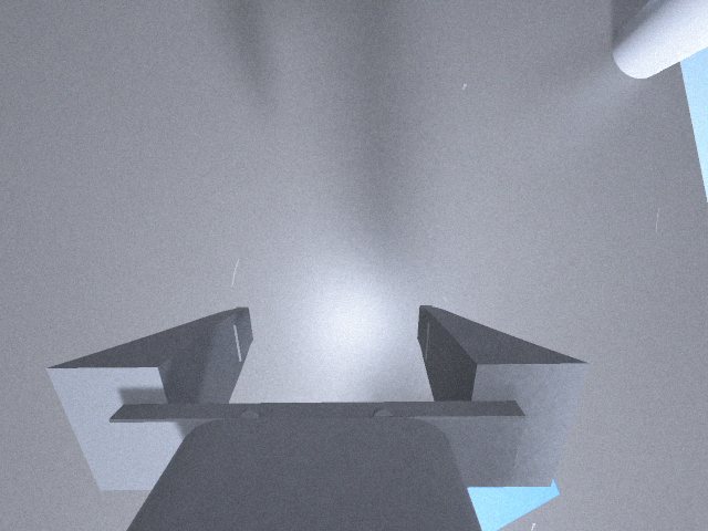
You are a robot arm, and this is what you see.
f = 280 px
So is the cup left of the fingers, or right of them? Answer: right
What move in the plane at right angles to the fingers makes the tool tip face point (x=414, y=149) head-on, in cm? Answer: right 6 and up 9
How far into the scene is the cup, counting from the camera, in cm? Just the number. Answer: 24
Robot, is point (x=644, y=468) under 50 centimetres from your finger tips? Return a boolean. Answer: true
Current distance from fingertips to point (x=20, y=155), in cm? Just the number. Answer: 29
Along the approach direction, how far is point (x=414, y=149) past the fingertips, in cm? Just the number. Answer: 15
